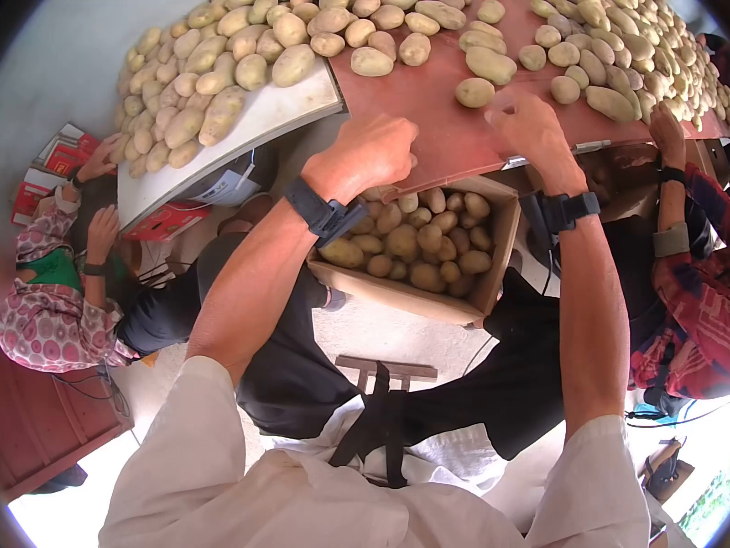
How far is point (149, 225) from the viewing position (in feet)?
2.239

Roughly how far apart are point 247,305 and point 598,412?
358mm

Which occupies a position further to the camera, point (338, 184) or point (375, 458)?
point (375, 458)

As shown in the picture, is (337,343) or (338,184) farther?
(337,343)

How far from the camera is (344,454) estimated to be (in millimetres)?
347

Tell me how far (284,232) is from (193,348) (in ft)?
0.510

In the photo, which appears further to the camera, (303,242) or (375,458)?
(375,458)

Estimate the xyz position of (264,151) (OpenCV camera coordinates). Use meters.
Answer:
(-0.286, -0.347, 0.705)

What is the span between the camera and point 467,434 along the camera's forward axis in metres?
0.341

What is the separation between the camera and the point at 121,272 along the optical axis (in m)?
0.575

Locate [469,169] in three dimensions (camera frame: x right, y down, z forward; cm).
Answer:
(15.2, -15.3, 37.1)

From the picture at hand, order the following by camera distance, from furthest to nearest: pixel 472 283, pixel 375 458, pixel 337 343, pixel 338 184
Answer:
pixel 337 343
pixel 472 283
pixel 375 458
pixel 338 184

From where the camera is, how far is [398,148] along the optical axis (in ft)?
0.846

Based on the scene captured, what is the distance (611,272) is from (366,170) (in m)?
0.259

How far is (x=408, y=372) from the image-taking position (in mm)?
774

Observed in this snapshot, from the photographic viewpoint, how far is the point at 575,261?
221 millimetres

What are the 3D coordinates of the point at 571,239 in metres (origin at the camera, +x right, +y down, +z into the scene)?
(0.206, -0.035, 0.223)

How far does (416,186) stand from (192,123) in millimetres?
396

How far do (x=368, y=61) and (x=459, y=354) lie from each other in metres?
0.772

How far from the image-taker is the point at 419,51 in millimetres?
327

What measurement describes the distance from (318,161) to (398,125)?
96 mm

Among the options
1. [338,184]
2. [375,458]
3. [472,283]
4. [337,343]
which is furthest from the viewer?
[337,343]

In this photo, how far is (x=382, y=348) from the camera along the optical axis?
813 mm
